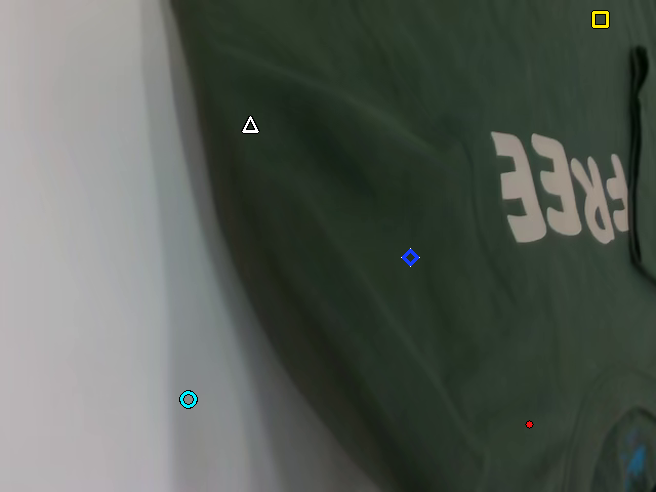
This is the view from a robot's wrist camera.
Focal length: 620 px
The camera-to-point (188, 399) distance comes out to seventeen centimetres.
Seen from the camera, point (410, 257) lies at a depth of twenty-three centimetres.
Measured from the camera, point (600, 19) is forty-two centimetres away.
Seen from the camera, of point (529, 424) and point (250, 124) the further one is point (529, 424).
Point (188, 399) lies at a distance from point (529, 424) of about sixteen centimetres.
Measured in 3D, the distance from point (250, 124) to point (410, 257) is eight centimetres.
